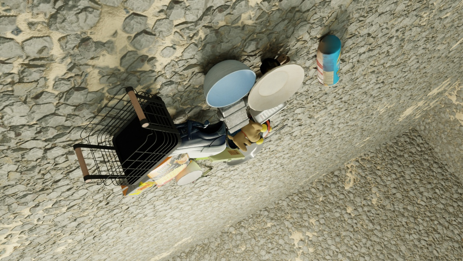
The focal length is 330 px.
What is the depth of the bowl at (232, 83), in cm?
90.7
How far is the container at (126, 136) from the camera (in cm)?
83.2
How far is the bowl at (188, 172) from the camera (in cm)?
133.5
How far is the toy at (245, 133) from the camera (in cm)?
116.7
